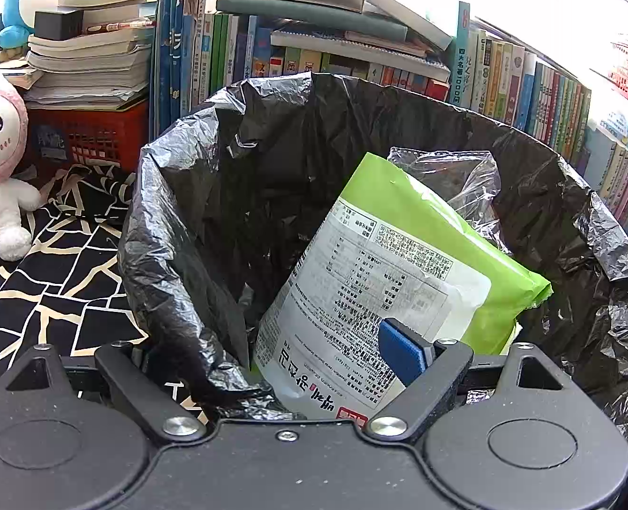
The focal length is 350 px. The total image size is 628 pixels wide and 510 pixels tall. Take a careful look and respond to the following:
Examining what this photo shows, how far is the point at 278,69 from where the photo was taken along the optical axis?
36.5 cm

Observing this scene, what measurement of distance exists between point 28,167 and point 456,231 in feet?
2.063

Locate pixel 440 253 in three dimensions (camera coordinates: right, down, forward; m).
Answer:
(0.066, 0.000, 0.176)

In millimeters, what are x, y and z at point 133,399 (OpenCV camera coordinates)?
(-38, 32, 65)

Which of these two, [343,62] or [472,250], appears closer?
[472,250]

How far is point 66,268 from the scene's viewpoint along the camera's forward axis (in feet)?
1.102

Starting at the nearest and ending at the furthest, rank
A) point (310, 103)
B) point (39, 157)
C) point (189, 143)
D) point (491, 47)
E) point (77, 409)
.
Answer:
point (77, 409)
point (189, 143)
point (310, 103)
point (491, 47)
point (39, 157)

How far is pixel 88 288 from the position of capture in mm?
327

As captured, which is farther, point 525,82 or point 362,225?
point 525,82

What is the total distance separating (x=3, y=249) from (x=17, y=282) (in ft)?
0.174

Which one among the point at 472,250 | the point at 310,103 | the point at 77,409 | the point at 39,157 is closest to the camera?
the point at 77,409

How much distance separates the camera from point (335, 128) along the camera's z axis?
0.817 feet

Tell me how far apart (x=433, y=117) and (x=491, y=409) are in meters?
0.231

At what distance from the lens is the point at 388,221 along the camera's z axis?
19.1 centimetres

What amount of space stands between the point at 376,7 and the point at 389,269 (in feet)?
0.993

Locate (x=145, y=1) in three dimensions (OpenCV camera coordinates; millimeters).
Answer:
(-198, -306, 307)

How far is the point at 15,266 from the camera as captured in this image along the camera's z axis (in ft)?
1.032

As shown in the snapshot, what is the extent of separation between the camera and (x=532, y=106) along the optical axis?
0.365 meters

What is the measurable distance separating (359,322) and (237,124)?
5.17 inches

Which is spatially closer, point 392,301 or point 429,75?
point 392,301

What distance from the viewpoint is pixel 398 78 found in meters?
0.350

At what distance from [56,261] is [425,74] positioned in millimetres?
477

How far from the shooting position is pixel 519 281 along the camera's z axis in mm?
165
